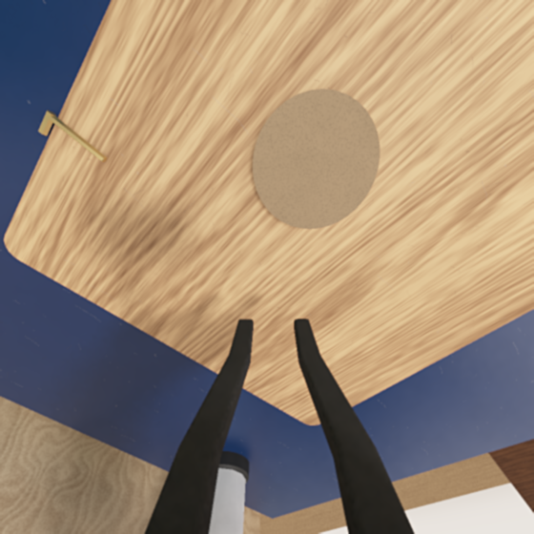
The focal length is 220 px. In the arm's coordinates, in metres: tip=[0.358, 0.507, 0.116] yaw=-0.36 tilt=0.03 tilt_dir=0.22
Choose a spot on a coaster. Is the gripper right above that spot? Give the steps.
Coaster: pixel (316, 158)
Spot straight below the gripper: (270, 273)
Gap right in the image ≈ 0.033 m
Gap up in the image ≈ 0.097 m
Image right, in the arm's axes = (cos(yaw), sin(yaw)) = (cos(-0.36), sin(-0.36)) = (0.936, -0.352)
Image up, in the arm's axes = (-sin(yaw), cos(yaw)) = (0.352, 0.936)
Move = gap right × image right + gap up × image up = 0.033 × (0.936, -0.352) + 0.097 × (0.352, 0.936) = (0.065, 0.079) m
New position = tip + move = (0.358, 0.507) + (0.065, 0.079) = (0.423, 0.586) m
Distance to move = √(0.065² + 0.079²) = 0.102 m
Lined up (within 0.02 m)? 0.102 ≥ 0.02, so no
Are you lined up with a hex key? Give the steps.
Hex key: pixel (70, 132)
Spot straight below the gripper: (270, 273)
Gap right in the image ≈ -0.135 m
Gap up in the image ≈ 0.115 m
Image right, in the arm's axes = (cos(yaw), sin(yaw)) = (cos(-0.36), sin(-0.36)) = (0.936, -0.352)
Image up, in the arm's axes = (-sin(yaw), cos(yaw)) = (0.352, 0.936)
Move = gap right × image right + gap up × image up = -0.135 × (0.936, -0.352) + 0.115 × (0.352, 0.936) = (-0.086, 0.155) m
New position = tip + move = (0.358, 0.507) + (-0.086, 0.155) = (0.272, 0.662) m
Distance to move = √((-0.086)² + 0.155²) = 0.177 m
Lined up (within 0.02 m)? 0.177 ≥ 0.02, so no
